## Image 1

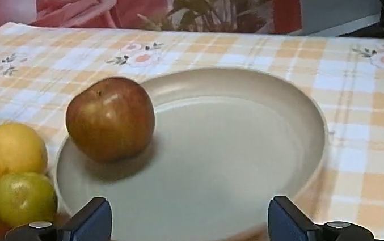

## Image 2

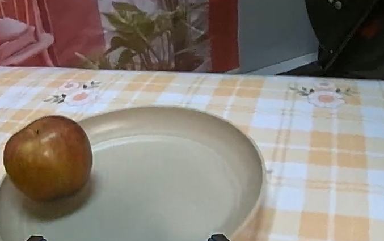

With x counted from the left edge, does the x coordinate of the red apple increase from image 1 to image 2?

no

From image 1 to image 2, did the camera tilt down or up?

up

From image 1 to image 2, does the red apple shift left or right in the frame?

left

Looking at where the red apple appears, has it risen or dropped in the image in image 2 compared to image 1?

dropped

